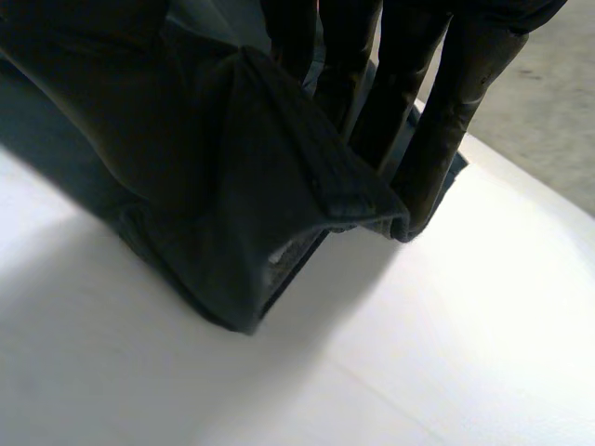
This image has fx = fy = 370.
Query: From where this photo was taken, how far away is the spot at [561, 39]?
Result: ~48.5 centimetres
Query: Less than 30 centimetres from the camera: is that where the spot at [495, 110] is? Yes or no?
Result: No
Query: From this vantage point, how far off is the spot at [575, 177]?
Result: ~54.9 centimetres
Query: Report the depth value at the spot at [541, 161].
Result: ~55.7 centimetres
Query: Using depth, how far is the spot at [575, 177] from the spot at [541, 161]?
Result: ~5.3 centimetres
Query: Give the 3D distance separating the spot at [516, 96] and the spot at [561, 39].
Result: ~8.2 centimetres
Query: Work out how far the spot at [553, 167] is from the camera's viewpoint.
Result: ~55.5 centimetres
